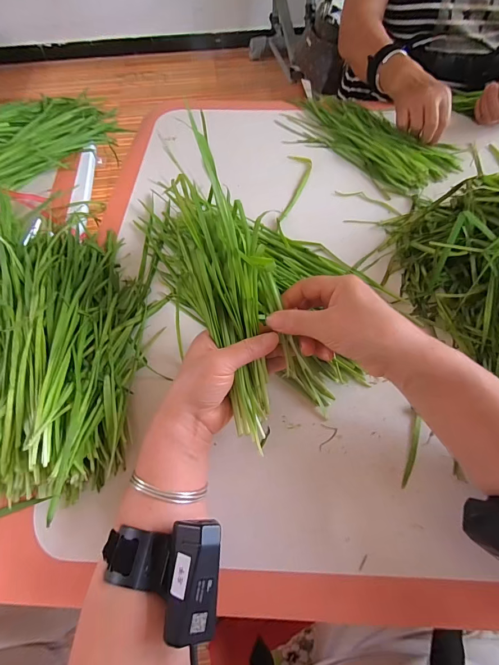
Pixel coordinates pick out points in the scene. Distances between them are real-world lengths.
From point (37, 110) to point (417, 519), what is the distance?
2.759 feet

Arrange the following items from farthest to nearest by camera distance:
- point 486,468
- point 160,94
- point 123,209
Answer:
point 160,94 > point 123,209 > point 486,468

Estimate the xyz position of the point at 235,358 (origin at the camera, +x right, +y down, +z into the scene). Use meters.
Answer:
(-0.012, 0.022, 0.294)

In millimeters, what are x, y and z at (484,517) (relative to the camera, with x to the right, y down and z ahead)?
(178, 140, 256)

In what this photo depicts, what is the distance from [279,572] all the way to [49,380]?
27.4 centimetres

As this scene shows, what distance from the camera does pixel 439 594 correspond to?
0.27 meters

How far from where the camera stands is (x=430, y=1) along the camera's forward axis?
2.046 feet

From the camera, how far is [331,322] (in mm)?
276

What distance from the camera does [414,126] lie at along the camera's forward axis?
0.55 metres

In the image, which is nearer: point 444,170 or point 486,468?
point 486,468

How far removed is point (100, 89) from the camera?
82.43 inches

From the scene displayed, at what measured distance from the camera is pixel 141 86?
2.12 m

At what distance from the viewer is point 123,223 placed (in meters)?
0.50

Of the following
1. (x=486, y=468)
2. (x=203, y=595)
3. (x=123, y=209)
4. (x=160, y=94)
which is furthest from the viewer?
(x=160, y=94)

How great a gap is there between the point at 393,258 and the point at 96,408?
406mm

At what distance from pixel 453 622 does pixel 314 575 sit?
0.11 metres

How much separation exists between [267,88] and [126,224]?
2172 millimetres

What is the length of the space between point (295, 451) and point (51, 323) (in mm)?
289

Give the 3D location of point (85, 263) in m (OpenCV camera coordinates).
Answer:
(-0.215, -0.091, 0.444)

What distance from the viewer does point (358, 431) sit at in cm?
35.2

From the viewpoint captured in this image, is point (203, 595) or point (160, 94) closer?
point (203, 595)

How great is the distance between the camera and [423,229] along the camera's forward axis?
44.1 cm

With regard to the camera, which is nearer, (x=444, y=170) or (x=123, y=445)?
(x=123, y=445)
